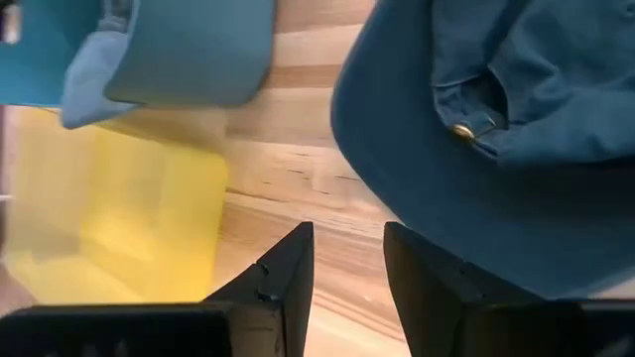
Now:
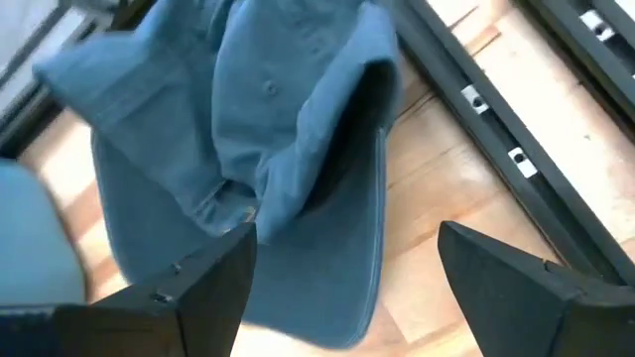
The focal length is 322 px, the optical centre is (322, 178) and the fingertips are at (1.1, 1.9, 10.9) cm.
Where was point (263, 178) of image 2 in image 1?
[549, 102]
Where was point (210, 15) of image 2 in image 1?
out of view
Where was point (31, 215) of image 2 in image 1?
out of view
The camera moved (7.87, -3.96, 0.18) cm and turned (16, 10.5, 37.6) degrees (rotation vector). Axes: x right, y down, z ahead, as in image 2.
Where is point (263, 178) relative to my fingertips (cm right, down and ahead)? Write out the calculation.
Match in image 1: (549, 102)
Lens distortion: small
With the camera's turn undone = (549, 102) rotated by (-16, -10.5, -37.6) degrees = (410, 104)
Parallax in x = 410 - 263 = 147 px
Pixels from centre = 410 - 322 = 88 px
Depth = (focal length × move right - pixels from centre × move ahead) / parallax = (322 × 7.87 - 88 × 0.18) / 147 = (2534.14 - 15.84) / 147 = 2518.3 / 147 = 17.1 cm
Right of the camera = (x - centre x) × depth / focal length = (263 - 322) × 17.1 / 322 = -3.1 cm
Down from the camera = (y - centre y) × depth / focal length = (178 - 178) × 17.1 / 322 = 0.0 cm
From the fingertips = (right, down, depth) - fingertips = (-3.1, 0.0, 17.1) - (1.1, 1.9, 10.9) = (-4.2, -1.9, 6.2) cm
Would closing now pinch that exact spot? no
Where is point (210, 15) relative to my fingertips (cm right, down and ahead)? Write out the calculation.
Match in image 1: out of view, so can't triangulate
Estimated depth ≈ 19.5 cm
Right of the camera = (x - centre x) × depth / focal length = (210 - 322) × 19.5 / 322 = -6.8 cm
Down from the camera = (y - centre y) × depth / focal length = (15 - 178) × 19.5 / 322 = -9.9 cm
From the fingertips = (right, down, depth) - fingertips = (-6.8, -9.9, 19.5) - (1.1, 1.9, 10.9) = (-7.9, -11.8, 8.6) cm
Would closing now pinch that exact spot? no
